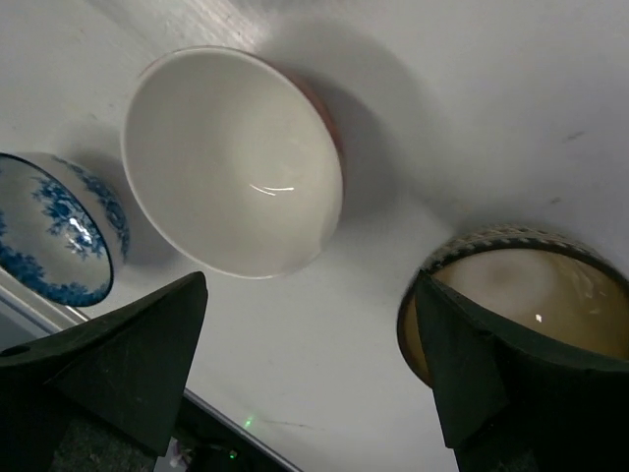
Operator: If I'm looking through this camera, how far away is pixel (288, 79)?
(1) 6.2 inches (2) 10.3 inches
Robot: 1
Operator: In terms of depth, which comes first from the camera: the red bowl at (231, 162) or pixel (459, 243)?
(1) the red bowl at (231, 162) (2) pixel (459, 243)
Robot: 2
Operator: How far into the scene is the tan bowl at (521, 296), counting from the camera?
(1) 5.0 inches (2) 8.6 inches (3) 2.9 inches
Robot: 2
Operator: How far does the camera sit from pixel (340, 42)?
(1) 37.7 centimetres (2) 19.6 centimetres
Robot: 2
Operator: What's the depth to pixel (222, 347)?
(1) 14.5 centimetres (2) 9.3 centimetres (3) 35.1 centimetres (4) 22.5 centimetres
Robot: 3
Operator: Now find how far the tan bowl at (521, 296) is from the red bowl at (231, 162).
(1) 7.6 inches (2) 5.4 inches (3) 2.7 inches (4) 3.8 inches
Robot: 1
